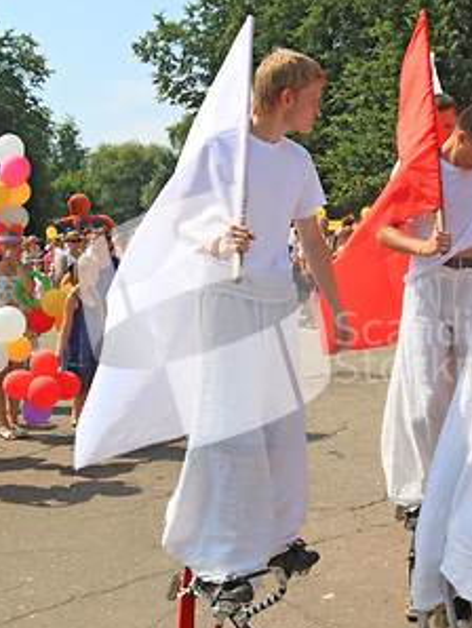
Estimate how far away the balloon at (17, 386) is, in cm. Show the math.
Endpoints: (17, 368), (17, 400)
True size ≈ 23.7 cm
Size in pixels = 400 − 368 = 32 px
Focal length ≈ 900 px
Depth = focal length × true size ÷ size in pixels = 900 × 23.7 ÷ 32 = 666.6 cm
